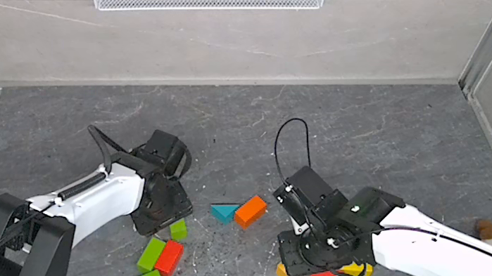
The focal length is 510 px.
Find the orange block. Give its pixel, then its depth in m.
(252, 211), 0.981 m
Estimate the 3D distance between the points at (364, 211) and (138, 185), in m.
0.284
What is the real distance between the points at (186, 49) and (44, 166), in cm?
41.2
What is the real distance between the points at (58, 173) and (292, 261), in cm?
54.9
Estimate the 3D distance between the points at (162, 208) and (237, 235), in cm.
21.9
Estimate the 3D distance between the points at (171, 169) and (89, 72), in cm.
53.2
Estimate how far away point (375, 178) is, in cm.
106.3
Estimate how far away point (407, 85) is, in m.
1.236
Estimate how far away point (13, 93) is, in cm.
122.2
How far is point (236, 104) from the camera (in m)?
1.195
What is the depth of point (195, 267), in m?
0.940
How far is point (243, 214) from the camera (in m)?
0.979
